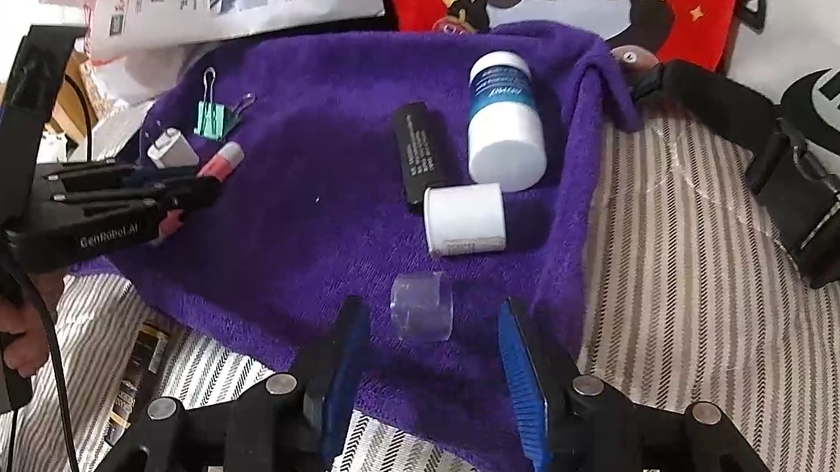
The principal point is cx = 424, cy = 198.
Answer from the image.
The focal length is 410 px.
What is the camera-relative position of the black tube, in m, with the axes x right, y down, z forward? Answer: (-0.008, -0.028, 0.207)
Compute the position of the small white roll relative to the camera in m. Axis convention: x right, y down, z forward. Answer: (0.012, 0.005, 0.158)
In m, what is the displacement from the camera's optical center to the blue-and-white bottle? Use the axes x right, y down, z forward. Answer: (0.031, -0.039, 0.177)
